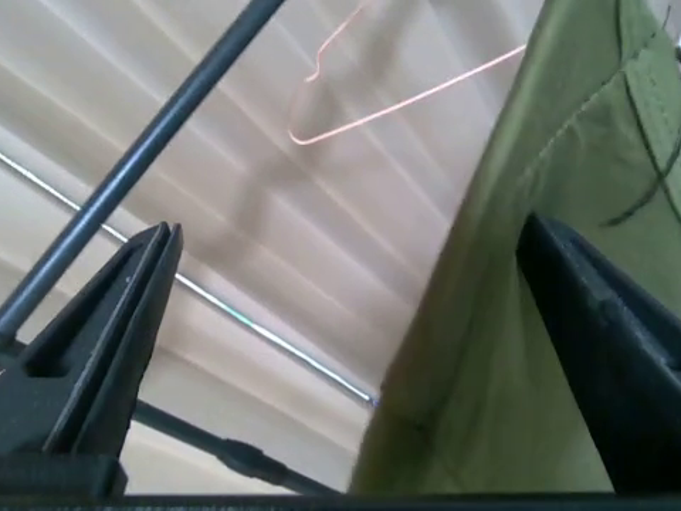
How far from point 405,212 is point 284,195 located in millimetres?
263

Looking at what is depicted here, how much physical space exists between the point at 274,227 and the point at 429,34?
431 millimetres

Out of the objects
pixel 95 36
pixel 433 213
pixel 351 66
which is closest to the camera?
pixel 95 36

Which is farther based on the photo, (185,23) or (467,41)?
(467,41)

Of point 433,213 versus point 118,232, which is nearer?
point 118,232

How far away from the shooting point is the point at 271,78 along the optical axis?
68.2cm

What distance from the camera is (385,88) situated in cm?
80.4

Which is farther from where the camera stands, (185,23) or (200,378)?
(200,378)

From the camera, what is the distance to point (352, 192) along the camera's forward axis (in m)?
0.83

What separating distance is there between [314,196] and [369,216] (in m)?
0.13

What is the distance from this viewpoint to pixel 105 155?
0.60 metres

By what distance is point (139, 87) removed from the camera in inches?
23.09

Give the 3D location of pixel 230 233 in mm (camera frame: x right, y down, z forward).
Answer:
(-177, -36, 728)

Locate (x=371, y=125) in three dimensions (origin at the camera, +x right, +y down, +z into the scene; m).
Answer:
(0.050, -0.222, 0.793)

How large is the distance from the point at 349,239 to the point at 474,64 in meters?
0.41

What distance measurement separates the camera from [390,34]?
0.78 m

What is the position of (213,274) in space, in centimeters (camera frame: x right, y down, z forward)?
(-19.5, 2.8, 69.5)

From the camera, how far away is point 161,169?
2.123 feet

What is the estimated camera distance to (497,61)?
0.91 m

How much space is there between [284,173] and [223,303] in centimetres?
22.8

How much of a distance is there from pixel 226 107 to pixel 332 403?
59.8 centimetres

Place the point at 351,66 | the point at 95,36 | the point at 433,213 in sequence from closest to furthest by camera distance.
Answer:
the point at 95,36 → the point at 351,66 → the point at 433,213

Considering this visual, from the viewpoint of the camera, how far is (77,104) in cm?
57.0
